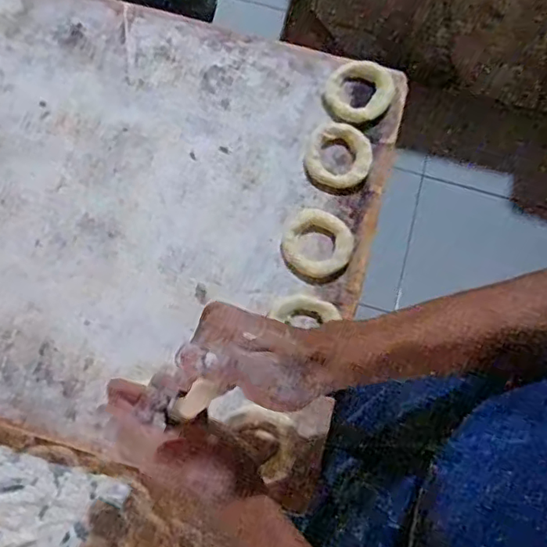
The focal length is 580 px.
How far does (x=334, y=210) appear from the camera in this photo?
541mm

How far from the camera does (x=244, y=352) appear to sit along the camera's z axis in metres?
0.335

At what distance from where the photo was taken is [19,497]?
0.462 meters

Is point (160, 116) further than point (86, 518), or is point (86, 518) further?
point (160, 116)

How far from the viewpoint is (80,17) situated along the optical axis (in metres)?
0.569

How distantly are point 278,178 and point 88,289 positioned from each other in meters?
0.200

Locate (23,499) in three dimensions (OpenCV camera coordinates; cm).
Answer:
(-21.2, 19.1, 46.2)

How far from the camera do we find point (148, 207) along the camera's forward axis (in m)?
0.526

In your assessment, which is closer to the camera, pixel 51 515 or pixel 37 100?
pixel 51 515

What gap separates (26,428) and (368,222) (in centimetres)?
35.0

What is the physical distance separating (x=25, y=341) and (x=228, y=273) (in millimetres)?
187

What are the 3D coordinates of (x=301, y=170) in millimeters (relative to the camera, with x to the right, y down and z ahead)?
(22, -93, 549)

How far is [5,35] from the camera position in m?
0.559

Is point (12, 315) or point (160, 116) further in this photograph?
point (160, 116)

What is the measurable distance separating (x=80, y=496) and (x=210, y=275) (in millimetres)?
220

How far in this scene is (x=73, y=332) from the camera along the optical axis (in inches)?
19.18

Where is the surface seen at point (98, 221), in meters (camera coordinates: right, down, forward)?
(-0.162, -0.046, 0.516)

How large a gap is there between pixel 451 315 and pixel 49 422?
0.323 m

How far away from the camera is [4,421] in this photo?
46.1 centimetres

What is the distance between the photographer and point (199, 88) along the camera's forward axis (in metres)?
0.562

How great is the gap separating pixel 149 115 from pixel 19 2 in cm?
18.3
